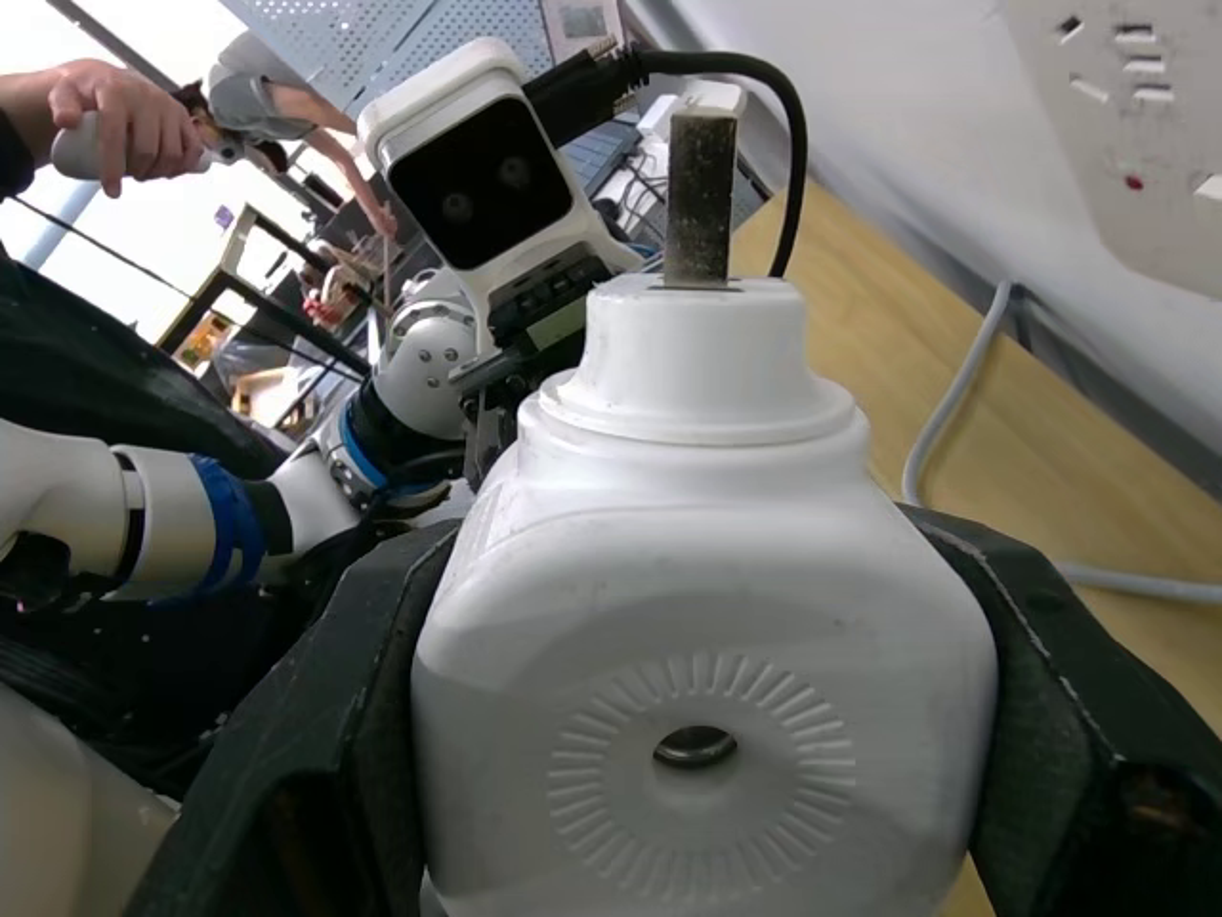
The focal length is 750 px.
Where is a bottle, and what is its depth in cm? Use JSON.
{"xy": [707, 677], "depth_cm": 6.8}
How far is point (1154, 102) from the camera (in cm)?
18.0
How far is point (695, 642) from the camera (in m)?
0.066
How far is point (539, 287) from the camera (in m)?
0.210
